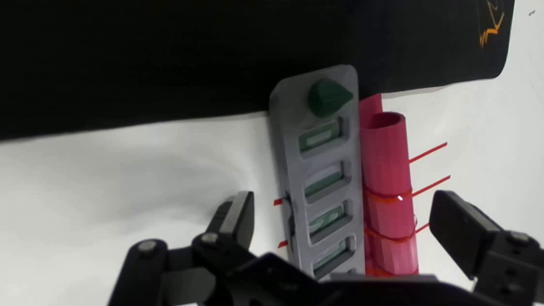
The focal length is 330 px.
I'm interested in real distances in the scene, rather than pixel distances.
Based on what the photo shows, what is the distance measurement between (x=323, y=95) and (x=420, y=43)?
0.102 m

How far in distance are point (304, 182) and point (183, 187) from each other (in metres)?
0.058

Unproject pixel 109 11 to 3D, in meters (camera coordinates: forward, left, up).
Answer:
(0.108, 0.052, 0.046)

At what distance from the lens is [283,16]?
14.6cm

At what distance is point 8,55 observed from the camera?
0.314 ft

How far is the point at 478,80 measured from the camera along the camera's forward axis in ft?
0.885

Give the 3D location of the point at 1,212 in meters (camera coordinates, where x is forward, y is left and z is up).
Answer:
(0.103, 0.083, -0.018)

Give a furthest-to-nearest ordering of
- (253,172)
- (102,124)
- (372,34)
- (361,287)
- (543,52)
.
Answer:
(543,52) > (372,34) > (253,172) > (102,124) > (361,287)

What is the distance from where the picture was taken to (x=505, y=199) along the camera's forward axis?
0.364 meters

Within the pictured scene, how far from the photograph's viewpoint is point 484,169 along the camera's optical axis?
31.4 centimetres

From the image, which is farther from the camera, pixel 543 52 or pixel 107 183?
pixel 543 52

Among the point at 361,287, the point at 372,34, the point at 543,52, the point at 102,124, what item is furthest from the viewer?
the point at 543,52

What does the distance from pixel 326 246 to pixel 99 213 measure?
4.43 inches

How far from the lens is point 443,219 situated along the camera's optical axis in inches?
5.84

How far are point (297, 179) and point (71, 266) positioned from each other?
9.6 centimetres

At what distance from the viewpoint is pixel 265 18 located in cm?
14.1

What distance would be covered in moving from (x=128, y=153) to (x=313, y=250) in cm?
10.4

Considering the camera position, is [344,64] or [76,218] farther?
[344,64]

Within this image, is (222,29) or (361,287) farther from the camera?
(222,29)

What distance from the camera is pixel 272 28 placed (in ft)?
0.473

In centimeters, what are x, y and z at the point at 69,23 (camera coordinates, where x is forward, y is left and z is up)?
(10.3, 6.2, 4.0)

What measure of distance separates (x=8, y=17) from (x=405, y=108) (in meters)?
0.206

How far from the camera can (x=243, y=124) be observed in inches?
5.80
